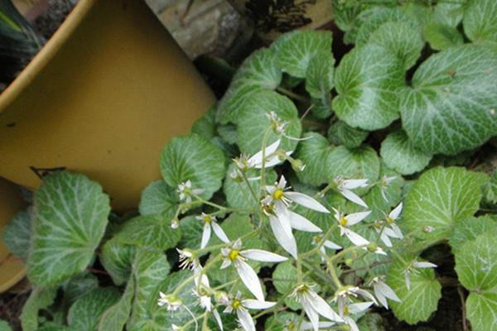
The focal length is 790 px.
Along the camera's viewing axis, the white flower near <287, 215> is 25 centimetres out.
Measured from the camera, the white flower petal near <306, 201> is 25 centimetres away.
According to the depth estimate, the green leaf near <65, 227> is 39 centimetres from the camera.
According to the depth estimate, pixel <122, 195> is 42 centimetres from the camera.
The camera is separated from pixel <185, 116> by 42 centimetres.
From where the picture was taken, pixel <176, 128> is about 41 centimetres away.
